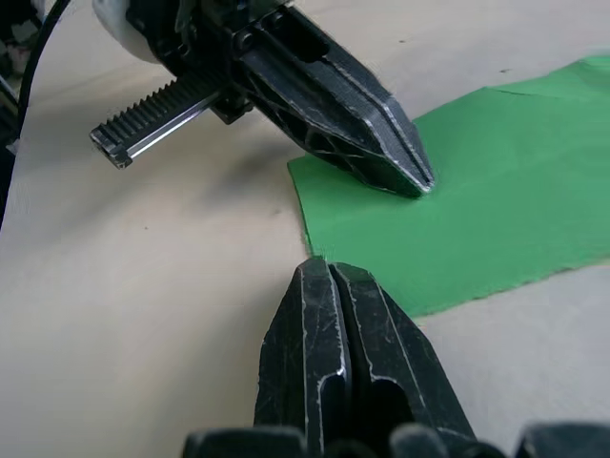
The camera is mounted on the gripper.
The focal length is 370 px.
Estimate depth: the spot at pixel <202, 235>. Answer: approximately 5.2 in
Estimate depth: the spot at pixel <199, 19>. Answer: approximately 4.6 in
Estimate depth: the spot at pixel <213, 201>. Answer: approximately 5.5 in
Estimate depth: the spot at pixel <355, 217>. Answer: approximately 4.8 in
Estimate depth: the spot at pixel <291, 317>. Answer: approximately 2.7 in
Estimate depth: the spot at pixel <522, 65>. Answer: approximately 5.9 in
